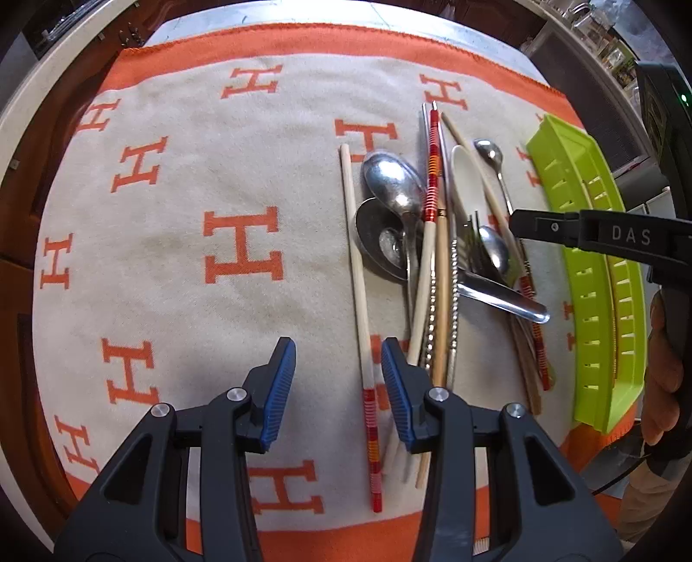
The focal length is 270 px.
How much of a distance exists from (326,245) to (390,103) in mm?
131

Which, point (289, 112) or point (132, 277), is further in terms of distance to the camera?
point (289, 112)

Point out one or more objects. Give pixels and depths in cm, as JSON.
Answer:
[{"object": "fork", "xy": [475, 245], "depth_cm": 14.9}]

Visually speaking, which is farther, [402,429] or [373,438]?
[373,438]

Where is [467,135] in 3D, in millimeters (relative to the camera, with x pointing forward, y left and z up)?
(182, -107, 113)

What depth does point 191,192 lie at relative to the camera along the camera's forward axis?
143 mm

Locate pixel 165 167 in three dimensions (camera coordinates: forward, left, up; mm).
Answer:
(144, 119, 71)

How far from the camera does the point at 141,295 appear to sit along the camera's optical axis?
0.126m

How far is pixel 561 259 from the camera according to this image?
0.170 m

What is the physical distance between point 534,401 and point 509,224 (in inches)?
5.06

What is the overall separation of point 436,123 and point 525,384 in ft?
0.631

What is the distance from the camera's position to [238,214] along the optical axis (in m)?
0.144

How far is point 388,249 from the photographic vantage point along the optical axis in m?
0.141

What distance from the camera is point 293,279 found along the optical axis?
0.459 ft

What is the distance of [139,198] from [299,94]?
139mm

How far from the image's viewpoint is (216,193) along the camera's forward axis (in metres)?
0.145

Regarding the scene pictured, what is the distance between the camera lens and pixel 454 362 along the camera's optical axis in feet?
0.416
